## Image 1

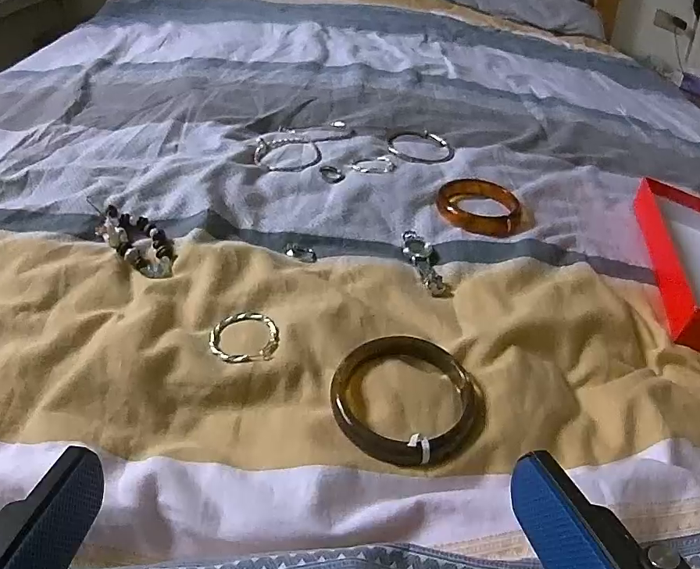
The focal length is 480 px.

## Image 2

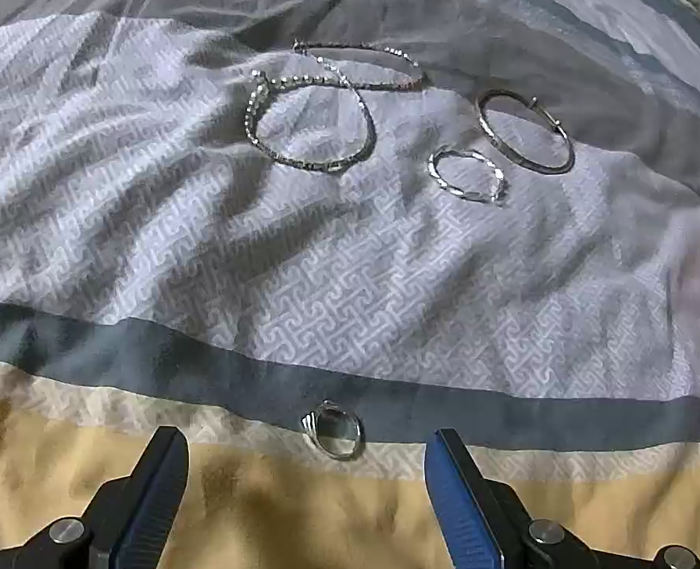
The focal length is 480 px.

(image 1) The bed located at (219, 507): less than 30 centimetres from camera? Yep
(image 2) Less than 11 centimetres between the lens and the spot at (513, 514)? Yep
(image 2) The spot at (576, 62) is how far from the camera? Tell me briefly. It's roughly 35.9 centimetres from the lens.
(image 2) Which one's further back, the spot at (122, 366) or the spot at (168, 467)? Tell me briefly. Looks like the spot at (122, 366).
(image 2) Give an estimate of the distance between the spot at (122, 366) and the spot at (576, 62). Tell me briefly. It's about 41.4 centimetres.
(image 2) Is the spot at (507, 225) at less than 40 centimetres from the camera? Yep
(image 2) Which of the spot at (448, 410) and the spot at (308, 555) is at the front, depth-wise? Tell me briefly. Should be the spot at (308, 555).
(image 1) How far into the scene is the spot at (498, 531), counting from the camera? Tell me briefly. It's 18.4 centimetres away.
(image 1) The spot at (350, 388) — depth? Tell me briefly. I'd say 24.5 centimetres.
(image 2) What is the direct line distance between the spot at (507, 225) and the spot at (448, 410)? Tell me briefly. I'd say 9.7 centimetres.
